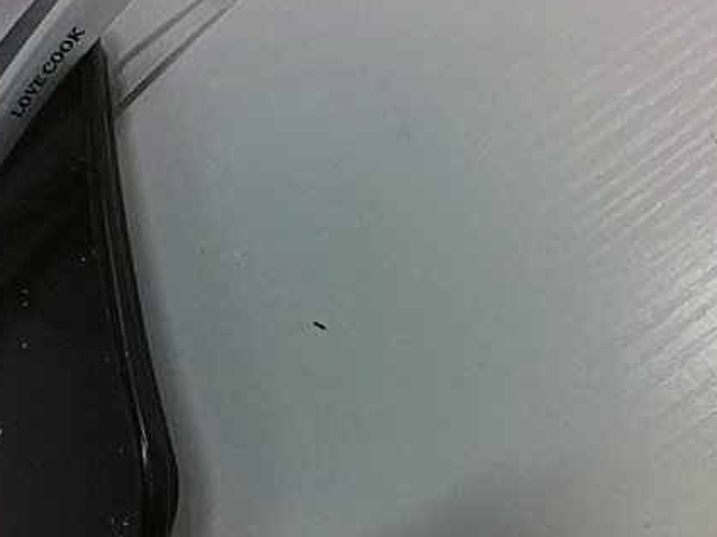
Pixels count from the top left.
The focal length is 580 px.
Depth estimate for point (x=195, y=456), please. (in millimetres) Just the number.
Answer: 136
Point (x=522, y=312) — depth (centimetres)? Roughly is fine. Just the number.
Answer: 11
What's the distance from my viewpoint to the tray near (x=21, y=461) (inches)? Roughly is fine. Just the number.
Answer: 7
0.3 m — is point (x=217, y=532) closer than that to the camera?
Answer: Yes
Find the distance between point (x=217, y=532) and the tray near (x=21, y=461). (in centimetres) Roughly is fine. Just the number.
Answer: 9
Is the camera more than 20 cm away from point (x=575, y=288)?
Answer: No
